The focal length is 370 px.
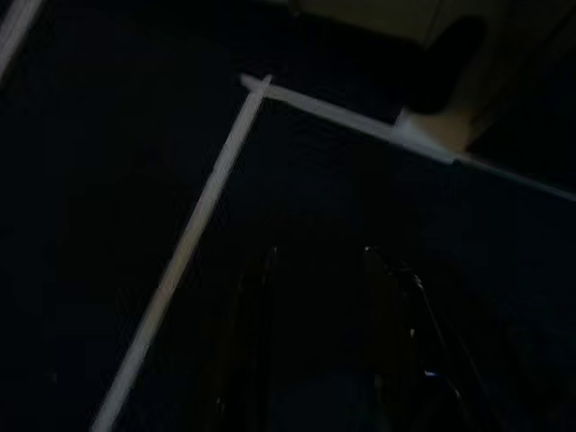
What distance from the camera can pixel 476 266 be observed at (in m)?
0.495

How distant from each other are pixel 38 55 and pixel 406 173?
640 mm

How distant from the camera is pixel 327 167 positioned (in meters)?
0.534

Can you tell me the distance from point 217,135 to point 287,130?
0.108m

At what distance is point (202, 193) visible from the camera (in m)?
0.548

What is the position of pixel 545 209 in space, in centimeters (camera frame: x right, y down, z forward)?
(34.8, -0.8, 49.9)

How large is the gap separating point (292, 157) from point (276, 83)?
12.0 cm

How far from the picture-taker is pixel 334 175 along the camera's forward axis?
53.1 centimetres

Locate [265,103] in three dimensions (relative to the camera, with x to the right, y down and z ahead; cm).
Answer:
(-4.0, -17.1, 55.7)

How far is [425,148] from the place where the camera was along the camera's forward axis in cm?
52.6

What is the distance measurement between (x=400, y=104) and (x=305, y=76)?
0.148 meters

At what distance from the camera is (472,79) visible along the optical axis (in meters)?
0.535

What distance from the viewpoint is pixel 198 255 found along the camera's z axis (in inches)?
21.01

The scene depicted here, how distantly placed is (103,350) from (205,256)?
0.656 feet

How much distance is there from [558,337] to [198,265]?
19.46 inches

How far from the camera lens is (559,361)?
46.7 cm

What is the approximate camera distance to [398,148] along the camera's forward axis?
52.9 centimetres

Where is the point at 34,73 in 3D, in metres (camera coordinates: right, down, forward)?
(-0.435, -0.240, 0.614)
